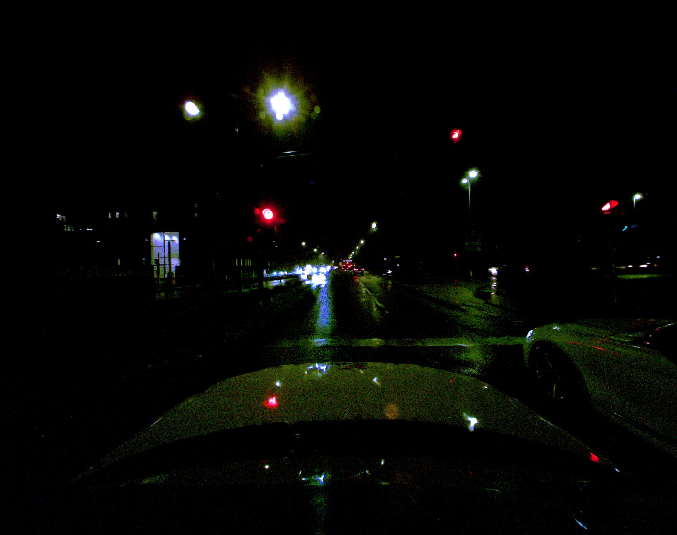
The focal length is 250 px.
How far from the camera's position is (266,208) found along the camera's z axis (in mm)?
8806

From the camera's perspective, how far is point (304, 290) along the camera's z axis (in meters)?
14.2

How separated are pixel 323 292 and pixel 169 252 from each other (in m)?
23.2

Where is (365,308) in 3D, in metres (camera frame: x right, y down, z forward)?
(0.79, 1.54, 9.20)

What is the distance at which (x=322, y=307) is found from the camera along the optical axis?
376 inches

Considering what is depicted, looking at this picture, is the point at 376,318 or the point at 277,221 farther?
the point at 277,221

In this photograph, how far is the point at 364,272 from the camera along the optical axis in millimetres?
41252

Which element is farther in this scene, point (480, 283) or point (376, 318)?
point (480, 283)

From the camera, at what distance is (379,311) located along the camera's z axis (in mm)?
8633

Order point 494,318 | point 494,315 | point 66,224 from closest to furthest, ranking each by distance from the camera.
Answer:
point 66,224 → point 494,318 → point 494,315

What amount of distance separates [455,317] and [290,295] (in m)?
6.98

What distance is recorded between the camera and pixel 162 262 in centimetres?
2800

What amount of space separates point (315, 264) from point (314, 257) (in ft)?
4.01

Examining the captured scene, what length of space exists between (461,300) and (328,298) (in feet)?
19.6

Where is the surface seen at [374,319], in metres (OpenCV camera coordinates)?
(0.90, 1.54, 7.41)

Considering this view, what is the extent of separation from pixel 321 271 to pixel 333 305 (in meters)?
32.4

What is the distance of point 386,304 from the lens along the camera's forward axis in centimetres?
1008

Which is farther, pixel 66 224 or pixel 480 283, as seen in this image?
pixel 480 283

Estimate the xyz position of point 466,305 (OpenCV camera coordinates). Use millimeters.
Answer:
(4515, 1444, 9310)

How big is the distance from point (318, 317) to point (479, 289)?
11.7 m

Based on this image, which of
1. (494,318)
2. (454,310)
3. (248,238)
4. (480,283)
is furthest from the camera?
(248,238)

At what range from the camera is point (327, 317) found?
7680mm

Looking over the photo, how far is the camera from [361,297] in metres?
12.5
